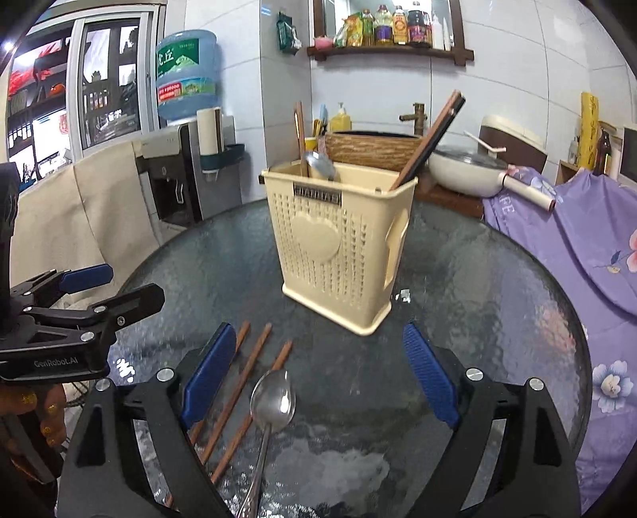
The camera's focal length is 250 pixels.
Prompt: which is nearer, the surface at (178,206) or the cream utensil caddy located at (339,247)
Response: cream utensil caddy located at (339,247)

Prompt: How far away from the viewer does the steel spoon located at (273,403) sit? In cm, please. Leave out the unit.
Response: 17.1

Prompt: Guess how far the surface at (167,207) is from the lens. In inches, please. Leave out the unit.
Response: 37.0

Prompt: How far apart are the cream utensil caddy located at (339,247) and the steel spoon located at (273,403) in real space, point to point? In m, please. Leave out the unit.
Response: 0.144

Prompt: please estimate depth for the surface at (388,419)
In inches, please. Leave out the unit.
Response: 6.7

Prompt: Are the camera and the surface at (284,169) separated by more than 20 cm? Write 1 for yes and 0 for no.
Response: 1

